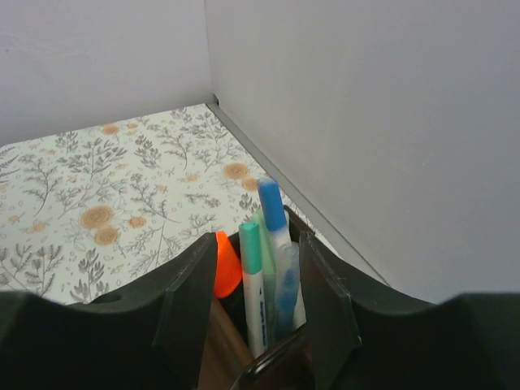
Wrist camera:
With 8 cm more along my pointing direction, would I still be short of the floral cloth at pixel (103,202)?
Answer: yes
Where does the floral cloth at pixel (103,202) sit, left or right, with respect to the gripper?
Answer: left
